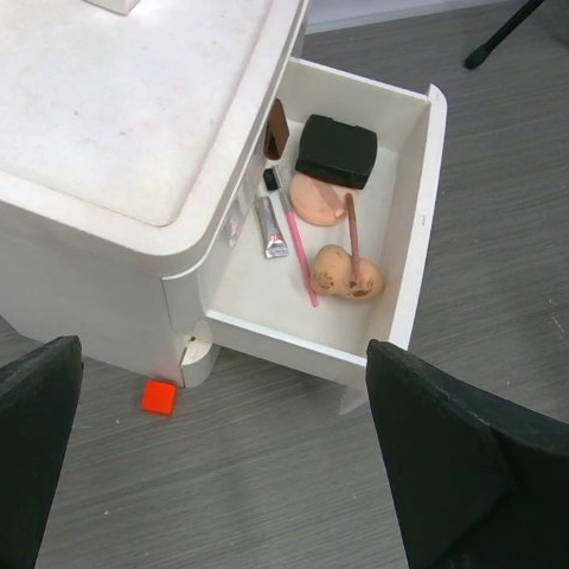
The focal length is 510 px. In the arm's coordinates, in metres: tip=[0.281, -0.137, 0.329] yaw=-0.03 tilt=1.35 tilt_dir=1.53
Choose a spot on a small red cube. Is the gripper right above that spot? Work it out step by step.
Small red cube: at (159, 391)
Spot straight below the gripper: (211, 479)
Offset right in the image ~ -0.046 m
Offset up in the image ~ 0.068 m
Image right, in the arm's axes = (cos(yaw), sin(yaw)) = (cos(-0.03), sin(-0.03)) = (1.000, -0.030)
Image up, in the arm's axes = (-sin(yaw), cos(yaw)) = (0.030, 1.000)
Move = offset right * image right + offset up * image up = -0.046 * (1.000, -0.030) + 0.068 * (0.030, 1.000) = (-0.044, 0.069) m
New position = tip + move = (0.281, -0.137) + (-0.044, 0.069) = (0.237, -0.068) m
Distance to move = sqrt((-0.044)**2 + 0.069**2) = 0.082 m
Lined up (within 0.02 m)? 0.082 >= 0.02, so no
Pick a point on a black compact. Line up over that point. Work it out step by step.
Black compact: at (337, 153)
Spot straight below the gripper: (211, 479)
Offset right in the image ~ 0.099 m
Offset up in the image ~ 0.245 m
Image right, in the arm's axes = (cos(yaw), sin(yaw)) = (cos(-0.03), sin(-0.03)) = (1.000, -0.030)
Image up, in the arm's axes = (-sin(yaw), cos(yaw)) = (0.030, 1.000)
Move = offset right * image right + offset up * image up = 0.099 * (1.000, -0.030) + 0.245 * (0.030, 1.000) = (0.106, 0.242) m
New position = tip + move = (0.281, -0.137) + (0.106, 0.242) = (0.387, 0.105) m
Distance to move = sqrt(0.106**2 + 0.242**2) = 0.264 m
Already lined up (within 0.02 m)? 0.264 >= 0.02, so no
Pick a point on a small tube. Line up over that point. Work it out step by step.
Small tube: at (274, 245)
Spot straight below the gripper: (211, 479)
Offset right in the image ~ 0.047 m
Offset up in the image ~ 0.169 m
Image right, in the arm's axes = (cos(yaw), sin(yaw)) = (cos(-0.03), sin(-0.03)) = (1.000, -0.030)
Image up, in the arm's axes = (-sin(yaw), cos(yaw)) = (0.030, 1.000)
Move = offset right * image right + offset up * image up = 0.047 * (1.000, -0.030) + 0.169 * (0.030, 1.000) = (0.052, 0.168) m
New position = tip + move = (0.281, -0.137) + (0.052, 0.168) = (0.333, 0.031) m
Distance to move = sqrt(0.052**2 + 0.168**2) = 0.176 m
Already lined up (within 0.02 m)? 0.176 >= 0.02, so no
